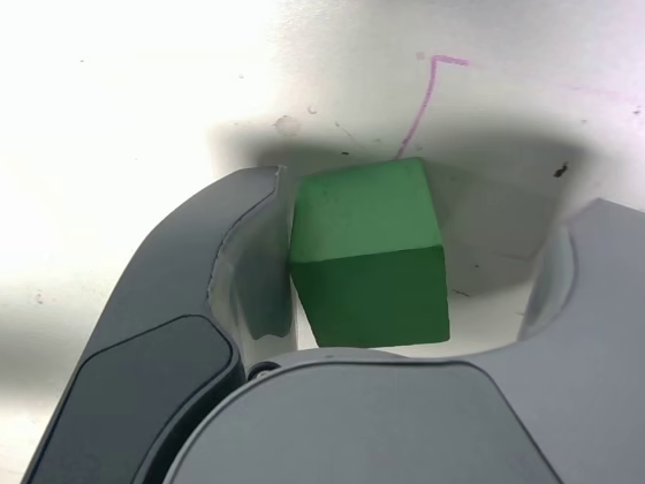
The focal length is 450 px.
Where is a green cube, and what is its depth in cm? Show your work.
Pixel: (367, 266)
Opposite edges: (290, 270), (442, 247)
Size in the image = √((442 − 290)² + (270 − 247)²) = 154 px
Physical size ≈ 3.8 cm
Distance from the camera = focal length × physical size ÷ size in the image = 450 × 3.8 ÷ 154 = 11.1 cm
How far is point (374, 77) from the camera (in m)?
0.124
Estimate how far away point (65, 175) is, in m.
0.158
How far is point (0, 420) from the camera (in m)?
0.298
